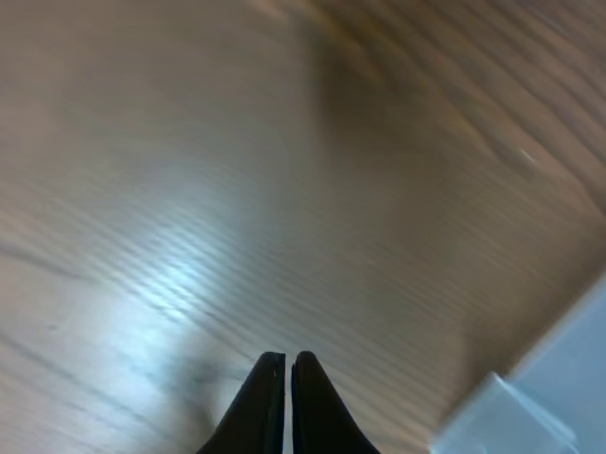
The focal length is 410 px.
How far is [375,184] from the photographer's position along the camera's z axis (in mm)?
234

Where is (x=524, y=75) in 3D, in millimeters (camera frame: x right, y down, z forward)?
(119, -82, 226)

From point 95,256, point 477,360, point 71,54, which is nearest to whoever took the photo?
point 71,54

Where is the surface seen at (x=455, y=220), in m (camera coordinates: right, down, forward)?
(0.088, -0.004, 0.242)

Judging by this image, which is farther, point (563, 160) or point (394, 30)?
point (563, 160)

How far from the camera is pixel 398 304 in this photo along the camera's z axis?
0.828 ft

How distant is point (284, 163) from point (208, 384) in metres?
0.147

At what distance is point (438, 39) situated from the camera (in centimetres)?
21.9

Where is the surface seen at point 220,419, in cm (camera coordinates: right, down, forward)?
(-5.4, 12.6, 26.4)

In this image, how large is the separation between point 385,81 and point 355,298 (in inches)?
4.92

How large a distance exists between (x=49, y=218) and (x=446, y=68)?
0.773 ft

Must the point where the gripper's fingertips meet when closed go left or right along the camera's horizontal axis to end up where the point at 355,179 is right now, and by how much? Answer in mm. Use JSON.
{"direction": "right", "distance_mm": 35}

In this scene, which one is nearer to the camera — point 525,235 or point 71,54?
point 71,54

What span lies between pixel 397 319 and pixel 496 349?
0.225ft

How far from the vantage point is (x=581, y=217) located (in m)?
0.247

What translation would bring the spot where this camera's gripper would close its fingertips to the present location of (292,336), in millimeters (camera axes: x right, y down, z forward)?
(-1, 33, 158)

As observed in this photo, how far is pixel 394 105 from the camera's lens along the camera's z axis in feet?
0.737

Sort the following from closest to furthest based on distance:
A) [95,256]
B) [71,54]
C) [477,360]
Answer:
[71,54] < [95,256] < [477,360]

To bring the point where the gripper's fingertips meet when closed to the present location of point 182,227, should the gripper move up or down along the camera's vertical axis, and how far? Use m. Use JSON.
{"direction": "up", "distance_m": 0.034}

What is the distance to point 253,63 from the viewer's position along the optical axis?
0.706 feet

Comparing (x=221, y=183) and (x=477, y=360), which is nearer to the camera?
(x=221, y=183)

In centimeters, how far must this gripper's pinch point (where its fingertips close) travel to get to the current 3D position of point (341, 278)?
15.4

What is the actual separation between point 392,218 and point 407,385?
111mm

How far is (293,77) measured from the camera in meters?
0.218

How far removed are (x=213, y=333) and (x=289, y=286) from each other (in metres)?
0.056

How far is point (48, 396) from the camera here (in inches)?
9.97

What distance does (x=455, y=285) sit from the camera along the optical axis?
25.1cm
